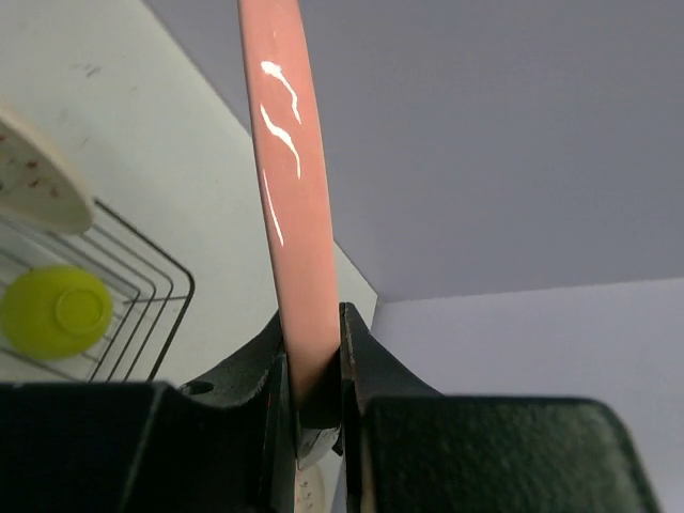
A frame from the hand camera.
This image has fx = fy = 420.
(1) What's the distance to the point at (94, 344) from the camera position?
A) 48.7 cm
B) 91.5 cm
Solution: A
(2) How distant is the point at (61, 107) from the point at (659, 198)?
A) 94.1 cm
B) 29.0 cm
C) 52.2 cm
D) 169.5 cm
Solution: A
(3) Find the distance between the point at (139, 153) and the point at (631, 82).
A) 298.5 cm
B) 146.2 cm
C) 71.6 cm
Solution: C
(4) How far would I have to move to get from the point at (494, 276) to the point at (213, 87) in a straight line?
A) 74.3 cm
B) 108.0 cm
C) 51.2 cm
D) 156.8 cm
Solution: A
